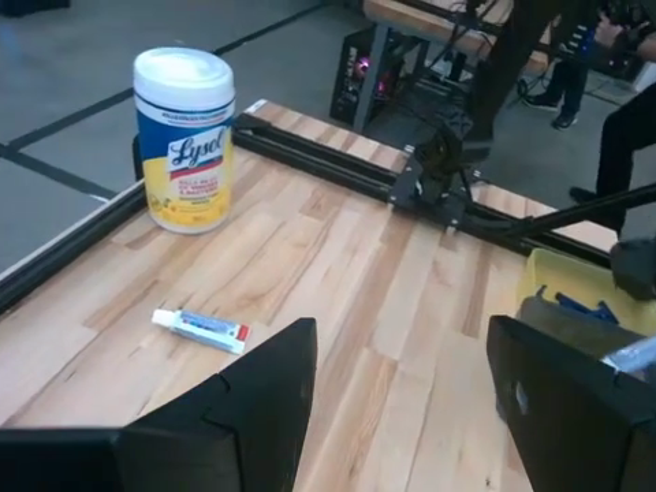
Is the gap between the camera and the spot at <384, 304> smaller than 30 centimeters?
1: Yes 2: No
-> 2
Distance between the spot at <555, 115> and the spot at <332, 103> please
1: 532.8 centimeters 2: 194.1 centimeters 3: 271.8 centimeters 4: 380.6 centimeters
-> 2
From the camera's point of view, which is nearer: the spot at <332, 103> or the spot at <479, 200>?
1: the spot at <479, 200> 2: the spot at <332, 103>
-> 1
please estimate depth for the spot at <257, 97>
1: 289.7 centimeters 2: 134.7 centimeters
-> 1
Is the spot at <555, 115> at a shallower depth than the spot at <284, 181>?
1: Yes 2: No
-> 2
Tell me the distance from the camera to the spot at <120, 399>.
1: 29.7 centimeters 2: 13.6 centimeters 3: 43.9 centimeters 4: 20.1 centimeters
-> 3
